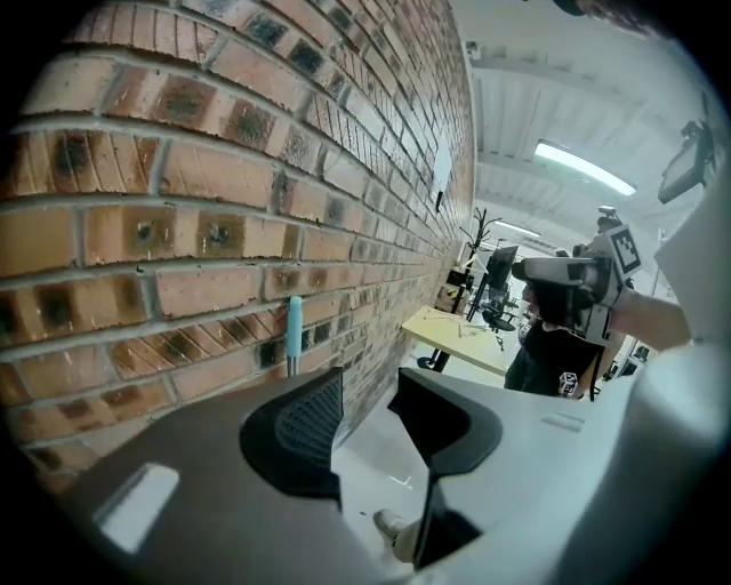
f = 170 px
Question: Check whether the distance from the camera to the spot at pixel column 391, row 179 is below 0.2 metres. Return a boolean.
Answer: False

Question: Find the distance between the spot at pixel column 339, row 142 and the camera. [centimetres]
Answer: Around 21.2 centimetres

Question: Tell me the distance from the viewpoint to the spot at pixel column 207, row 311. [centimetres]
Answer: Around 14.9 centimetres

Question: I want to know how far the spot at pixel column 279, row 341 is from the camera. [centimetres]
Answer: Around 25.5 centimetres

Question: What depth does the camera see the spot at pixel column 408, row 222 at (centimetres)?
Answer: Around 52.7 centimetres

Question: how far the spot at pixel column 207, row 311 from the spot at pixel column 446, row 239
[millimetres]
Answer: Around 1447 millimetres

